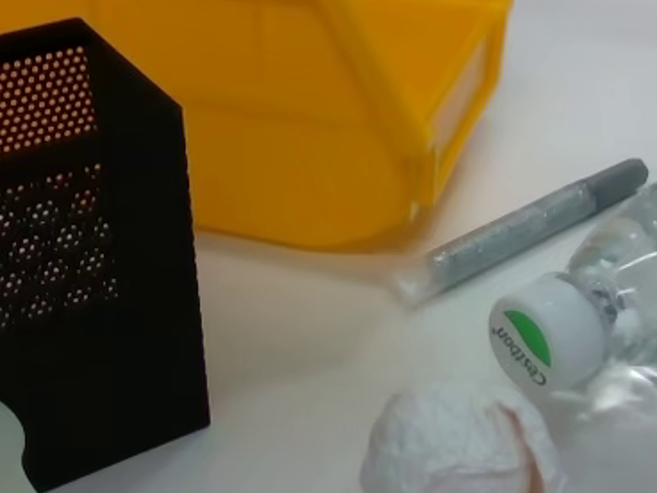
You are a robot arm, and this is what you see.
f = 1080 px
[request] Give me the depth of the surface at (2, 242).
[reply] 0.267 m
[request] Is the distance from the camera to the surface at (354, 272) greater than the distance to the surface at (529, 418)? Return a boolean.
[reply] true
[request] For the surface at (547, 175) and the surface at (573, 454), which is farther from the camera?
[reply] the surface at (547, 175)
[request] What's the camera's distance to the surface at (102, 258)?
[reply] 0.284 m
